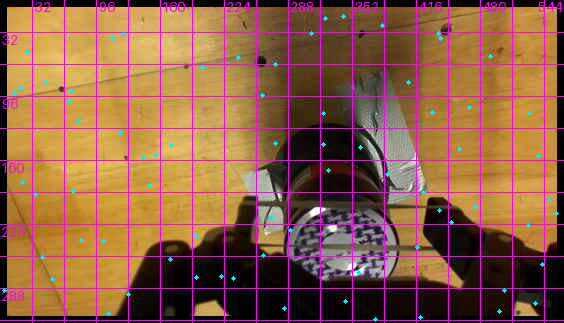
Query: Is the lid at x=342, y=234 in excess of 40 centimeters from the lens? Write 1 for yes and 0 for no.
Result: 0
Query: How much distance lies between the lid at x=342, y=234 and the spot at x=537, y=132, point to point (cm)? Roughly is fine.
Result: Best guess: 23 centimeters.
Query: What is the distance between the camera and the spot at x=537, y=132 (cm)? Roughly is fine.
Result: Maybe 29 centimeters.
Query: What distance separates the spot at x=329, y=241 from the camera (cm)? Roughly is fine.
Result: 18 centimeters or so.
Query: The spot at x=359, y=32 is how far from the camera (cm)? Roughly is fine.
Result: The camera is 27 centimeters from the spot at x=359, y=32.
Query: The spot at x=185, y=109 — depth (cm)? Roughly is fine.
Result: Close to 30 centimeters.
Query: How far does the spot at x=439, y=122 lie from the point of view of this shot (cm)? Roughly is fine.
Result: It's roughly 29 centimeters from the lens.
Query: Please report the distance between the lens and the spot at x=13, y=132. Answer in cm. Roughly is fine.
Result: Depth: 33 centimeters.
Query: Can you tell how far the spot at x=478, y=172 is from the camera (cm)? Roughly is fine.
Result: About 30 centimeters from the camera.
